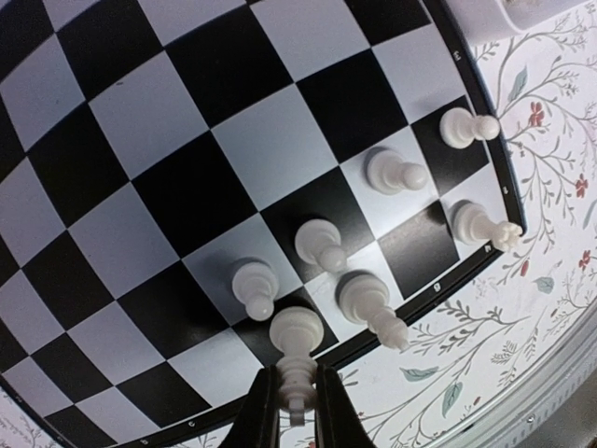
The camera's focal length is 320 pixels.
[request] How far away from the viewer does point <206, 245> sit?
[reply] It's roughly 10.4 centimeters from the lens.
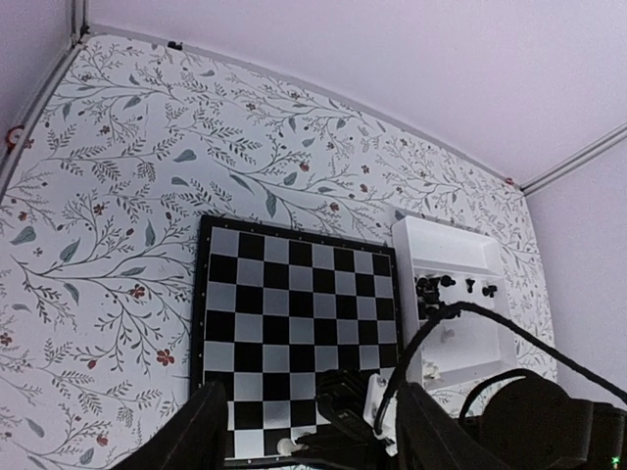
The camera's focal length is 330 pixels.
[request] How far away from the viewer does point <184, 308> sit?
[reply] It's roughly 33.7 centimeters from the lens.
